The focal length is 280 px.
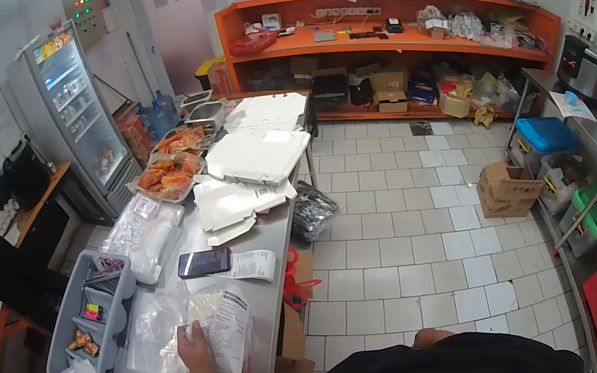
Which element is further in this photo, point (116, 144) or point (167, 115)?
point (167, 115)

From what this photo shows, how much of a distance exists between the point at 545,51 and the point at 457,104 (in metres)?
1.213

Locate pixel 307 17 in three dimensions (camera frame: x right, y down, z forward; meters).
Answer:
(0.052, -1.692, 2.433)

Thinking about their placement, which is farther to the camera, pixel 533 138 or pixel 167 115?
pixel 167 115

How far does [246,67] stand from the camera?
7.367ft

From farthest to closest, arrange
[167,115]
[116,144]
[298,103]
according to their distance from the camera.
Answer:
[167,115] > [116,144] > [298,103]

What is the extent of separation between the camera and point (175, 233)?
885mm

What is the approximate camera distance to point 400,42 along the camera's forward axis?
1879mm

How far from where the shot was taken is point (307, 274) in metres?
1.251

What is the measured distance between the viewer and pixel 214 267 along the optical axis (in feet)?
2.492

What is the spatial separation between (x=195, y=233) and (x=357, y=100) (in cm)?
201.9

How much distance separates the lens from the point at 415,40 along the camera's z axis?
187.2cm

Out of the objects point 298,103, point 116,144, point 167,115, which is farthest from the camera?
point 167,115

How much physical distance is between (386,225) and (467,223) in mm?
566

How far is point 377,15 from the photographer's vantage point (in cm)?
227.1

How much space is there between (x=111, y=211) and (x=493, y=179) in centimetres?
297.5

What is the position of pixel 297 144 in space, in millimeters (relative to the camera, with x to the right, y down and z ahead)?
(-4, -156, 1026)

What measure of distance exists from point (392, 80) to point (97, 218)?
10.562 feet

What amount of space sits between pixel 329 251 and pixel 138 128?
2007 millimetres

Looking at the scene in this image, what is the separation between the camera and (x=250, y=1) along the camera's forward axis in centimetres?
205.5

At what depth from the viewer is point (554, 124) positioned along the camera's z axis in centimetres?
142.6

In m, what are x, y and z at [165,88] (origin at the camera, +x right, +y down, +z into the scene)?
(-1.644, -1.140, 2.958)
